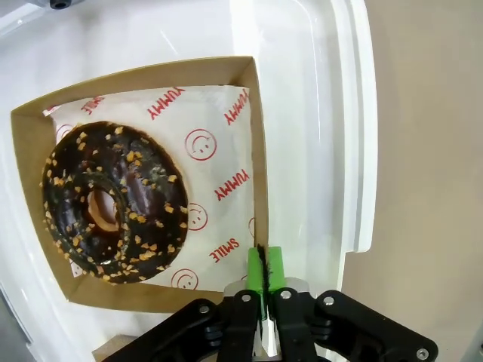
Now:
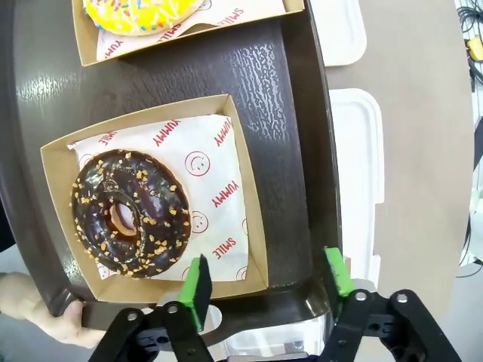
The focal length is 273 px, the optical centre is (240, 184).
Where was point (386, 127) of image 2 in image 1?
[376, 56]
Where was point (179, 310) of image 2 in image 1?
on the gripper
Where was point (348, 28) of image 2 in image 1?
out of view
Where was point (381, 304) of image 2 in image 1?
on the gripper
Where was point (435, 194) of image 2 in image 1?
[471, 219]
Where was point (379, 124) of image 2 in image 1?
[356, 31]
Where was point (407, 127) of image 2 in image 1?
[425, 64]
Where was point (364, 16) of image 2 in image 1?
out of view
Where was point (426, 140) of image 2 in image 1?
[464, 101]
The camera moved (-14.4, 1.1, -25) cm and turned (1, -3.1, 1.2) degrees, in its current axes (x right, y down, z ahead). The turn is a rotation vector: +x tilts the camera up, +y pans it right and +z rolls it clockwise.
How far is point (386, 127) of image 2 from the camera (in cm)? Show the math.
Same point in image 1: (376, 56)
Lens distortion: too large to triangulate
Depth by eye ≈ 39.1 cm
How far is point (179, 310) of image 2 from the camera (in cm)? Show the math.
Same point in image 1: it moves with the camera, so can't triangulate
Depth by eye ≈ 9.6 cm
